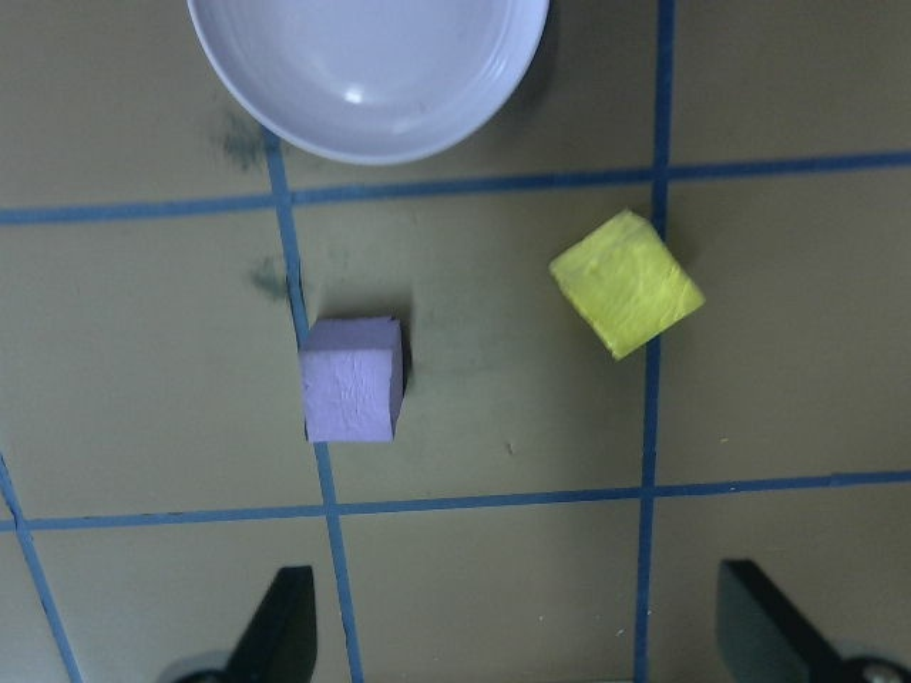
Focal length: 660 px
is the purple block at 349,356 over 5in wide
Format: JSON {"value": false}
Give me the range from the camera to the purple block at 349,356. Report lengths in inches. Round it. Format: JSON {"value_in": 15}
